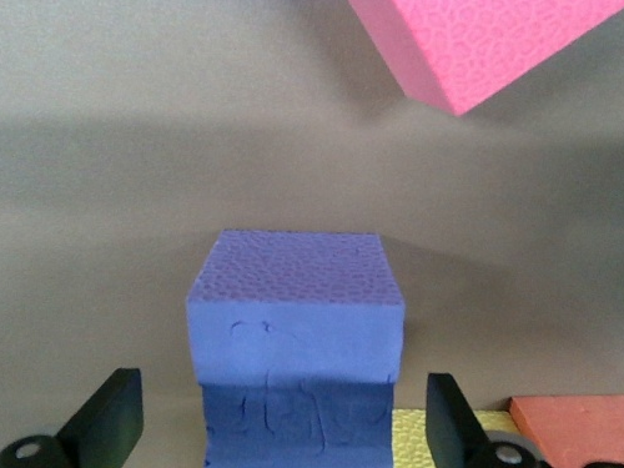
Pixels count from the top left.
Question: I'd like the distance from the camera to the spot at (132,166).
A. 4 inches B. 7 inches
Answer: B

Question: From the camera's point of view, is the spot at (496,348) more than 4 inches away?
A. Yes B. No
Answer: A

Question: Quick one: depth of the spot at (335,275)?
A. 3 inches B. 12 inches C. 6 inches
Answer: C

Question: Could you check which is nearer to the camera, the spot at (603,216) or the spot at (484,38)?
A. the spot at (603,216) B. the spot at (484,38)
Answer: B

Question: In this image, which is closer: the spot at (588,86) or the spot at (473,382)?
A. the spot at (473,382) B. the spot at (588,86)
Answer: B

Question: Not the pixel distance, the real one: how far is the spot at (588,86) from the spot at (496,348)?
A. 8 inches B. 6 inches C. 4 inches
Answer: C

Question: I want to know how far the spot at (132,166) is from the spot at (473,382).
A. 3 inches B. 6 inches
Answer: B

